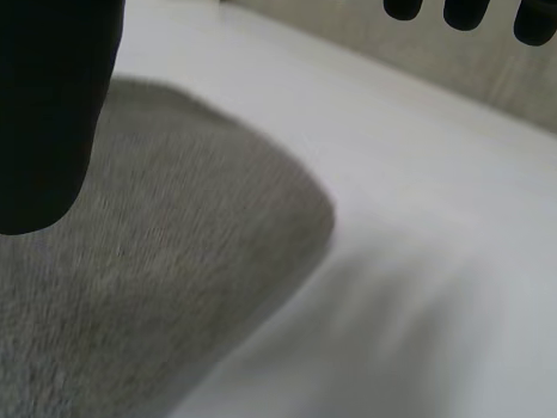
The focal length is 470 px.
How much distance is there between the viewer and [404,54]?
72.2 centimetres

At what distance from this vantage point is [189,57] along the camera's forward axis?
21.31 inches

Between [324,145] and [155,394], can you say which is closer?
[155,394]

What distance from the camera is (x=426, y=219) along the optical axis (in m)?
0.33

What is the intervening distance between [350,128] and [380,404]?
0.30 metres

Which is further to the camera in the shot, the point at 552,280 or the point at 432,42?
the point at 432,42

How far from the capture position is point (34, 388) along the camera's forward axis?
165 mm

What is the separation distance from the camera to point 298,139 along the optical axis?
1.324ft

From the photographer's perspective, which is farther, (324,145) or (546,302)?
(324,145)

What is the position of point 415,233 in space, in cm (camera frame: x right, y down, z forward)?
(9.1, 1.6, 30.9)

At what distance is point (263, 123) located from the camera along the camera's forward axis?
418mm

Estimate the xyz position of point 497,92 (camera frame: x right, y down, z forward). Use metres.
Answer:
(0.315, -0.167, 0.646)

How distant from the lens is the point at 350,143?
0.42m

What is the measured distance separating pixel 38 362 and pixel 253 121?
0.29 m

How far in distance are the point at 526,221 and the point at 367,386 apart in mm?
232

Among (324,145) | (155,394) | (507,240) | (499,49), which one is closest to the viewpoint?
(155,394)

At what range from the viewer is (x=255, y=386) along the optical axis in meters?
0.19

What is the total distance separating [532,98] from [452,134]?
206 mm

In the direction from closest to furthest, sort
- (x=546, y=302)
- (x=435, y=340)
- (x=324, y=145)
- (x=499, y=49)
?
(x=435, y=340)
(x=546, y=302)
(x=324, y=145)
(x=499, y=49)

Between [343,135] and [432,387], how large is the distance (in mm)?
271

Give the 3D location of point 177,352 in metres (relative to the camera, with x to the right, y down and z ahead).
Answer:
(-0.040, 0.057, 0.193)

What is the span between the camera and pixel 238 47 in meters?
0.63

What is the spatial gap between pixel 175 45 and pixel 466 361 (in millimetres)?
489
